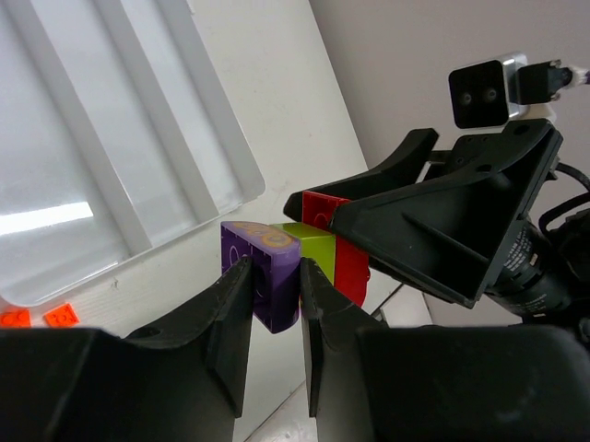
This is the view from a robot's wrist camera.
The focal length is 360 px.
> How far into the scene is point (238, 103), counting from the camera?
0.466 m or so.
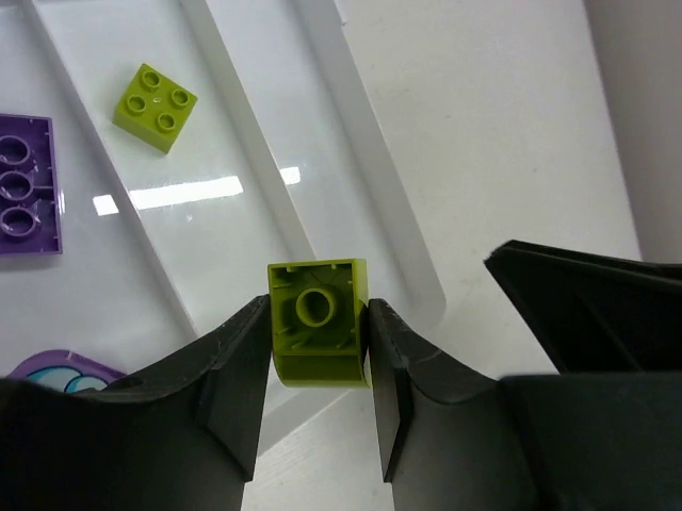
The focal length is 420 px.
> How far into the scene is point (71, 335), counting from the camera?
0.209 m or so.
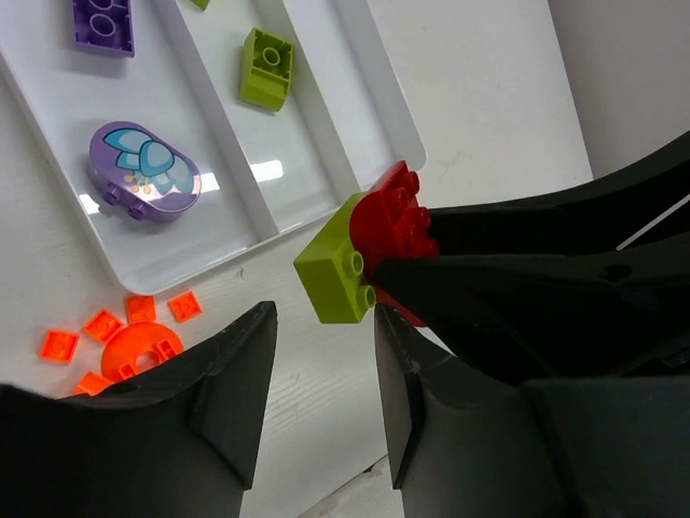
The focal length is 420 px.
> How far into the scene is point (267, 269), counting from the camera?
0.313 m or so.
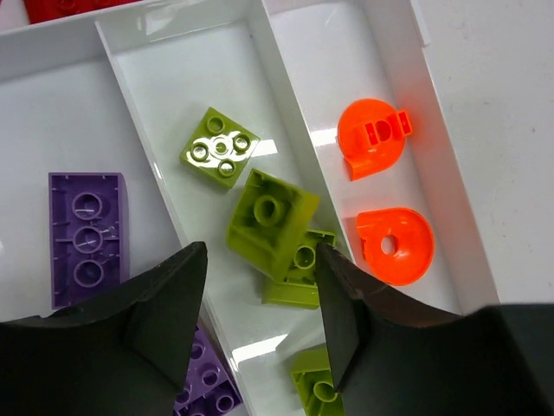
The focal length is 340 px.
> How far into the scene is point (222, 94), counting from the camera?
0.195 m or so.
